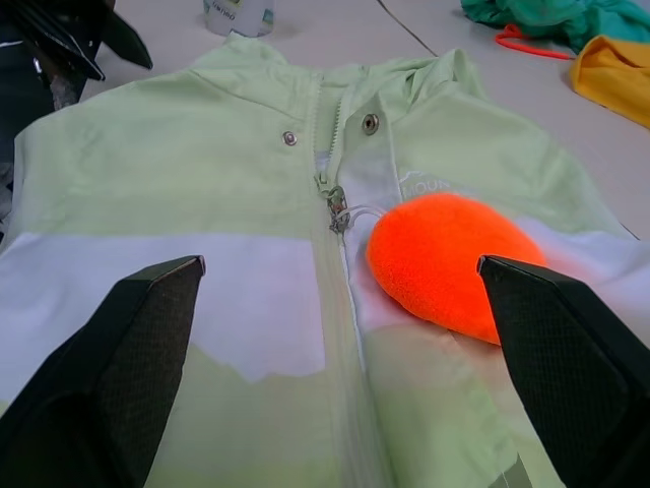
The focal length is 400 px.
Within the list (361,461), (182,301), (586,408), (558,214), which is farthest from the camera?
(558,214)

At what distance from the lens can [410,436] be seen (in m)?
0.14

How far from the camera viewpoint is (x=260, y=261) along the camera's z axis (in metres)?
0.20

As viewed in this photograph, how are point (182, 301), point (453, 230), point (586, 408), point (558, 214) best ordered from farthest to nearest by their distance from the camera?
point (558, 214) > point (453, 230) > point (182, 301) > point (586, 408)

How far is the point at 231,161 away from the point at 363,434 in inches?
6.76

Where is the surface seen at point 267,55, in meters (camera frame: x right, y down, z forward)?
(-0.042, -0.149, 0.321)

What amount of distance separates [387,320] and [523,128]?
0.21 meters

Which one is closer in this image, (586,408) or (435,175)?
(586,408)

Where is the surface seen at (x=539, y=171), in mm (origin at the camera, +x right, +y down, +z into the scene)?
(150, -48, 273)

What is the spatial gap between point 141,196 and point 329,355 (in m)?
0.14

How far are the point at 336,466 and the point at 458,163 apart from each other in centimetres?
20.6

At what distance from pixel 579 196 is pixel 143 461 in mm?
272

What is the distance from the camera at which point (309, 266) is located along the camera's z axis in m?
0.20

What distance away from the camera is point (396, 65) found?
1.125 ft

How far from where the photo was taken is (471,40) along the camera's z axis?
1.725 feet

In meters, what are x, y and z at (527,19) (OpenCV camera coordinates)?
(0.257, -0.276, 0.494)

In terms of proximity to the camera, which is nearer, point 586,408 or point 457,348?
point 586,408

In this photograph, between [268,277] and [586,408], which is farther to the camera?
[268,277]

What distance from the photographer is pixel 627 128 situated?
39.0 centimetres

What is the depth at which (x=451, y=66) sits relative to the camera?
32.7cm

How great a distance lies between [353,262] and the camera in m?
0.20

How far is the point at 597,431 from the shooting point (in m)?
0.06
